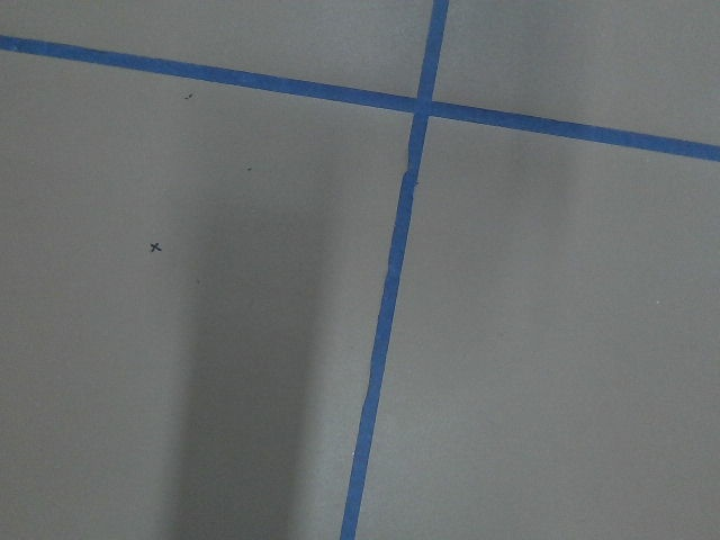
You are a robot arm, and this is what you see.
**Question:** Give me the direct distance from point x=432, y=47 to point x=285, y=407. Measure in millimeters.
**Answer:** 269

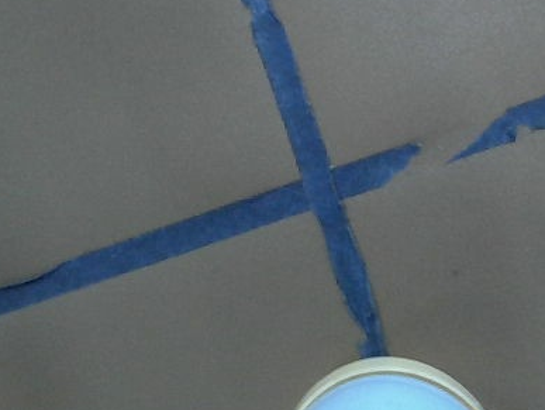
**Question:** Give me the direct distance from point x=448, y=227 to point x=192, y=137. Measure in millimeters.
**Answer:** 85

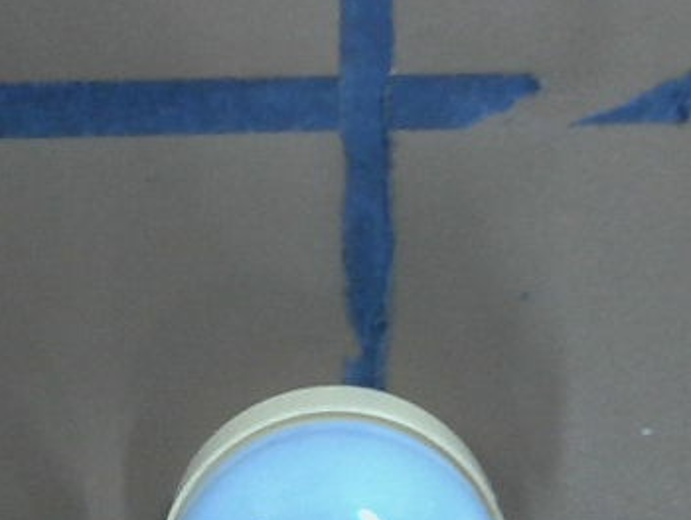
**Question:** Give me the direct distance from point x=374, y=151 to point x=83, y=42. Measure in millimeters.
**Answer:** 58

